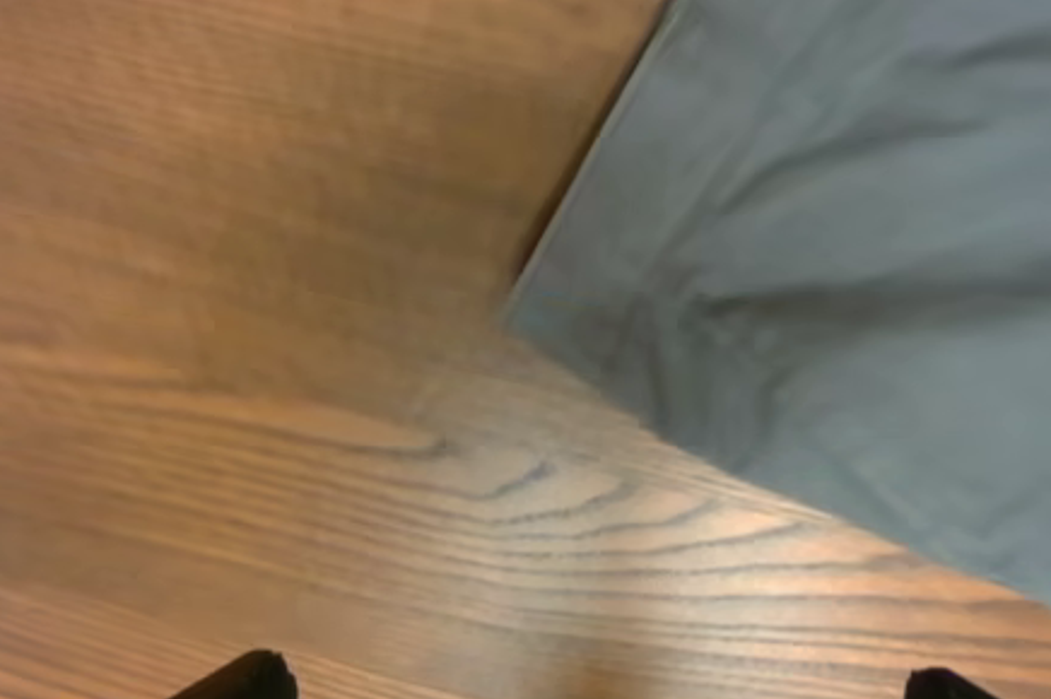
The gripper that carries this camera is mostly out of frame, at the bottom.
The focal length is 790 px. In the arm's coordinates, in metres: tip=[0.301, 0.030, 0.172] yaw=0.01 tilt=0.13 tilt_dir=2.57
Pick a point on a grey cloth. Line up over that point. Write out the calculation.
Grey cloth: pixel (950, 263)
Going straight down, the gripper lands at: (661, 321)
Error right in the image ~ 0.088 m
Error up in the image ~ 0.022 m
Image right, in the arm's axes = (cos(yaw), sin(yaw)) = (cos(0.01), sin(0.01)) = (1.000, 0.010)
Image up, in the arm's axes = (-sin(yaw), cos(yaw)) = (-0.010, 1.000)
Move = error right * image right + error up * image up = 0.088 * (1.000, 0.010) + 0.022 * (-0.010, 1.000) = (0.088, 0.023) m
Target = tip + move = (0.301, 0.030) + (0.088, 0.023) = (0.389, 0.053) m
Length of the move = sqrt(0.088**2 + 0.023**2) = 0.091 m
Lined up before moving (within 0.02 m)? 0.091 >= 0.02, so no
